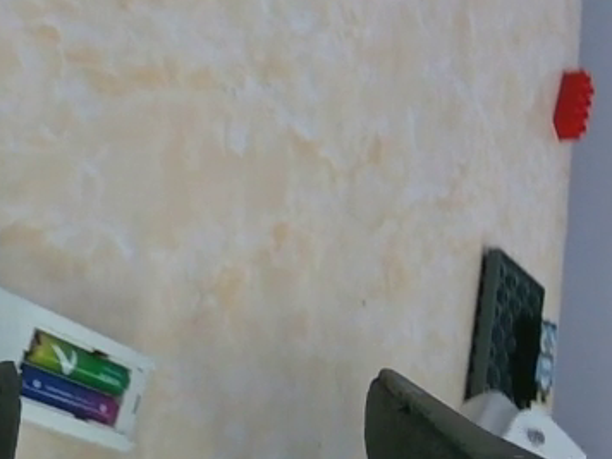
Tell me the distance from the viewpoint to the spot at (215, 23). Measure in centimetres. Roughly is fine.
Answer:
33 cm
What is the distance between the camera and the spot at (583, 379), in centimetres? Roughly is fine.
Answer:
84 cm
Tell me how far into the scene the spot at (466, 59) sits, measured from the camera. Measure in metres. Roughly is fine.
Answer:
0.58 m
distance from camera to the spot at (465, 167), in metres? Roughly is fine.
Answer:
0.58 m
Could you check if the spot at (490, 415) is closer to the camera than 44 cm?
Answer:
yes
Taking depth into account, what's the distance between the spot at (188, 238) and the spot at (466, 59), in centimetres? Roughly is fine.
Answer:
34 cm
